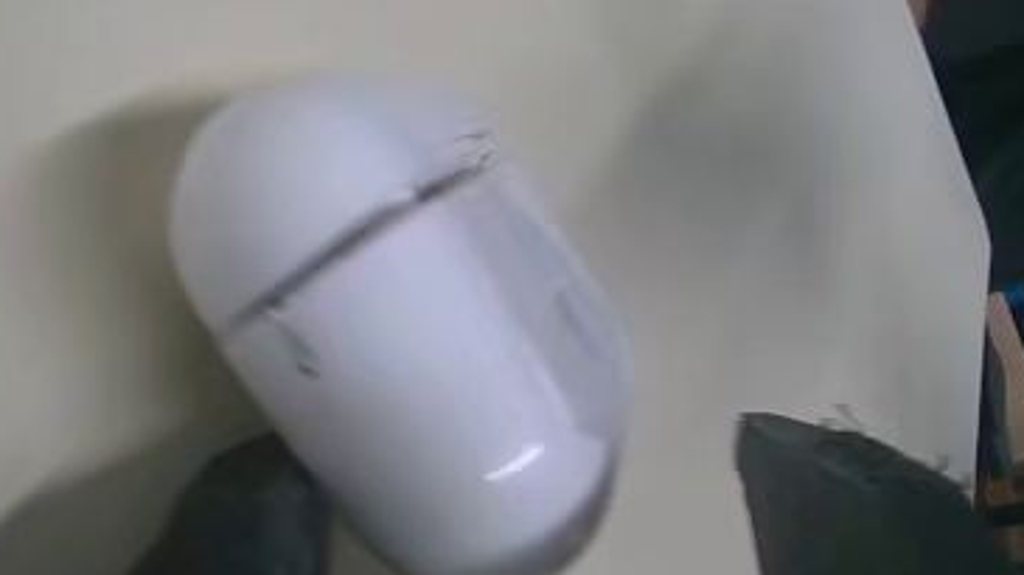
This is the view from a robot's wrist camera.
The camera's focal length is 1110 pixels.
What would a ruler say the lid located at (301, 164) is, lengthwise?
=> Approximately 22mm
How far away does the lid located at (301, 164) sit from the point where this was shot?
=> Approximately 76mm
